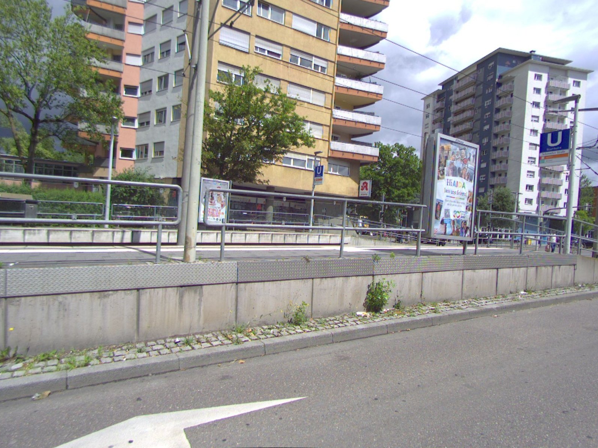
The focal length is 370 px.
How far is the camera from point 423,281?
22.2 feet

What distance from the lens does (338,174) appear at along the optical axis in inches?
1337

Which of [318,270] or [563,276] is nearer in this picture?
[318,270]

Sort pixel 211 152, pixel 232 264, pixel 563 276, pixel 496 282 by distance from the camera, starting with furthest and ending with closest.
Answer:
pixel 211 152
pixel 563 276
pixel 496 282
pixel 232 264

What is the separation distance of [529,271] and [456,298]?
2.97m

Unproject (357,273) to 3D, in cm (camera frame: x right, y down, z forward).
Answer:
(91, 75, 583)

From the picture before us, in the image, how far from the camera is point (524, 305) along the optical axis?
7490 millimetres

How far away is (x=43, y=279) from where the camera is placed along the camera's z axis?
349cm

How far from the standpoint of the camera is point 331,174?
33.5 m

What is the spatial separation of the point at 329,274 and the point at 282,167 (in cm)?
2588

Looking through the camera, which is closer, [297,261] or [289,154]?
[297,261]

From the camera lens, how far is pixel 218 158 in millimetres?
23503

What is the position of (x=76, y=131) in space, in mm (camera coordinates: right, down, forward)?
(-19397, -7774, 31078)

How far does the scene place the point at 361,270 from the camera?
5.95 metres

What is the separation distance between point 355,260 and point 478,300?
2.89 meters

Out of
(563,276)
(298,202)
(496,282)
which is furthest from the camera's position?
(298,202)

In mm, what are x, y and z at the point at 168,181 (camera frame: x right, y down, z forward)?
(-1502, -470, 4160)

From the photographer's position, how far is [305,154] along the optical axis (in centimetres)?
3203

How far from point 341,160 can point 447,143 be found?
89.7 feet

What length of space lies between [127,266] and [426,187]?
5.27 meters

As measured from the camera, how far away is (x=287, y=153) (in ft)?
102

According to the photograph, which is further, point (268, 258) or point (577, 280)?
point (577, 280)

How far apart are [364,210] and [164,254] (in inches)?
1677
